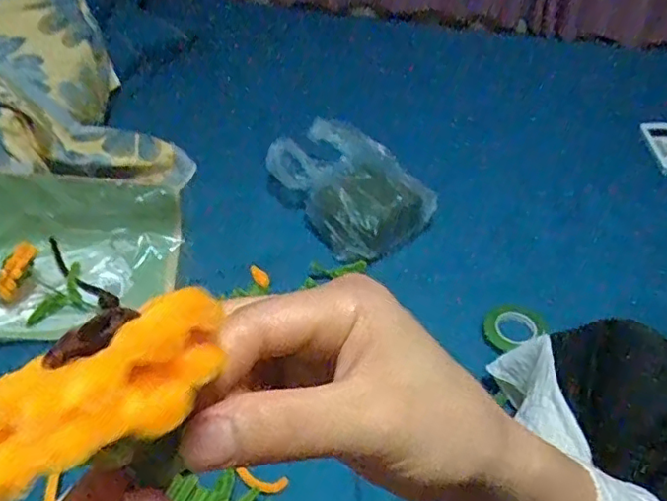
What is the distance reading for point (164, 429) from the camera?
127mm

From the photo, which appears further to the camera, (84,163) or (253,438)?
(84,163)

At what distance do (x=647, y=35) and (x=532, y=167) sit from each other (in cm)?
27.2

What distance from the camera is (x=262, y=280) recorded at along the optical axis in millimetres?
756

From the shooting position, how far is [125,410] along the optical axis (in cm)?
12.3

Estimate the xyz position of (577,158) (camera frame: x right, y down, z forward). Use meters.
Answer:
(0.257, -0.097, 0.606)

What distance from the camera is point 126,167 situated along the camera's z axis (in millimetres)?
864

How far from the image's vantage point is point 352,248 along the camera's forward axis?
782 millimetres

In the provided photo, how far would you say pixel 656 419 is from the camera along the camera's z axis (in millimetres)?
464

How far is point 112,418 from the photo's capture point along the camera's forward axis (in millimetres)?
122

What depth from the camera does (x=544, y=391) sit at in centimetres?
49.9

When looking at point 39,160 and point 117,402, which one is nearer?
point 117,402

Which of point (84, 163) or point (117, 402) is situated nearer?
point (117, 402)

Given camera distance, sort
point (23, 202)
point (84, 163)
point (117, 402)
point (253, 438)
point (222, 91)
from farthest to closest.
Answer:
point (222, 91)
point (84, 163)
point (23, 202)
point (253, 438)
point (117, 402)

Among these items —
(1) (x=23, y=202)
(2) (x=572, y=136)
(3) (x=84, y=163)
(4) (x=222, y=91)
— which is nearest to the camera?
(2) (x=572, y=136)

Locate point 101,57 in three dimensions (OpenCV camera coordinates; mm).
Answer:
(-394, -327, 975)

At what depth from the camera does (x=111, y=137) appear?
0.889m

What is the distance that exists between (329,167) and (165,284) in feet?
0.910

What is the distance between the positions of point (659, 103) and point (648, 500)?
1.160 ft

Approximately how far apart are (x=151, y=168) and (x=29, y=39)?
26.7cm

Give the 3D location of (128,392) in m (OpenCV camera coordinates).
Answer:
(-0.044, 0.031, 0.124)

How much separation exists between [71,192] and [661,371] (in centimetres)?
69.4

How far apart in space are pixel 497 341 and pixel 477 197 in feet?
0.607
